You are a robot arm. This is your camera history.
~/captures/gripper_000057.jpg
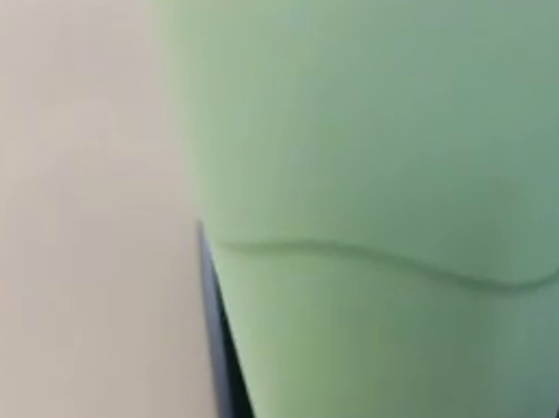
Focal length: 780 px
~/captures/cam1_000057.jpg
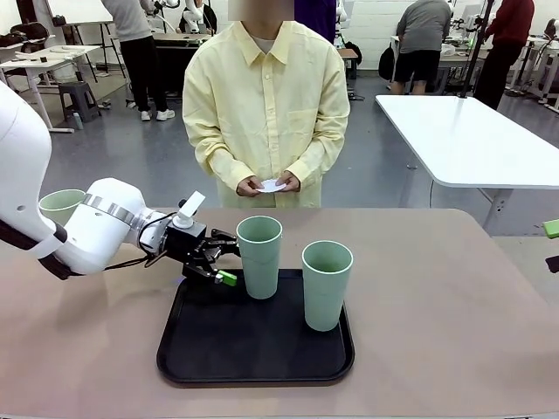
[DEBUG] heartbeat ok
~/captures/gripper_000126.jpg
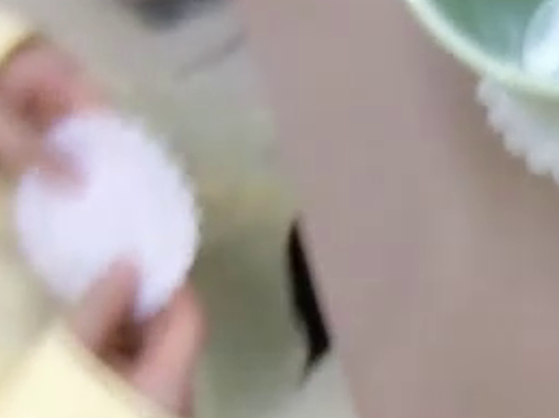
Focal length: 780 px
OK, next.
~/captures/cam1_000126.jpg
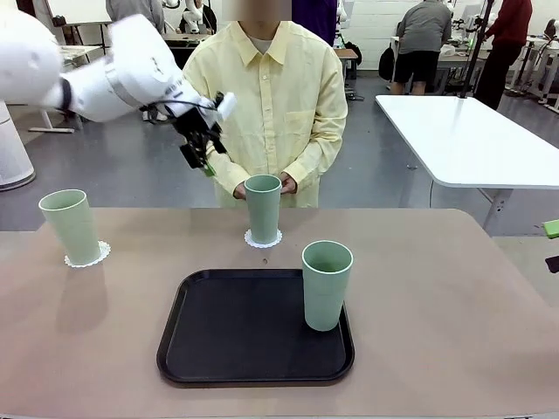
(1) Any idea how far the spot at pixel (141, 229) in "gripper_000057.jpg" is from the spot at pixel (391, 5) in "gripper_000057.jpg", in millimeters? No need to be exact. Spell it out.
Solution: two hundred forty-six millimetres
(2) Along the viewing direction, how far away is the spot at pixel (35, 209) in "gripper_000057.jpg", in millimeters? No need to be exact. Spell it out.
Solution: three hundred thirty-five millimetres
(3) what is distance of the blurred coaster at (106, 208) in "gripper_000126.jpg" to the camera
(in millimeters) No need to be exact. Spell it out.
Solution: three hundred thirty-four millimetres
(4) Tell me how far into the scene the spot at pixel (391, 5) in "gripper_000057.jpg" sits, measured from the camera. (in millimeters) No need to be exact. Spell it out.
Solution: eighty-one millimetres
